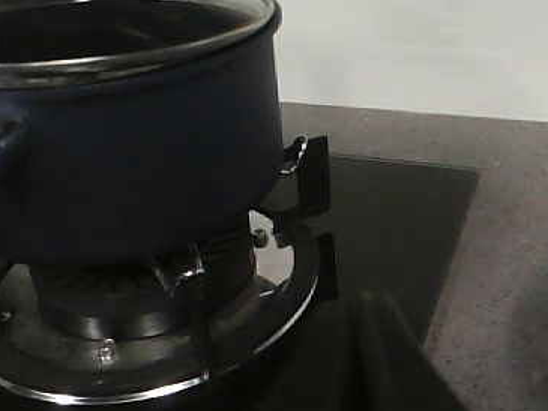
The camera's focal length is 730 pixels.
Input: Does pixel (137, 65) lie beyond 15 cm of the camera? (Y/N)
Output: Y
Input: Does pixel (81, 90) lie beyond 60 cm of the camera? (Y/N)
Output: N
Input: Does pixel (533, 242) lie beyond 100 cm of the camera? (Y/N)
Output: N
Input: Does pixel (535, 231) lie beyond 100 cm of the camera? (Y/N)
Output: N
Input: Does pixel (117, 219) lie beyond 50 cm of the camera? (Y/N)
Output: N
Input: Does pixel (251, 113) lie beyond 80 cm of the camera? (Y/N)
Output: N
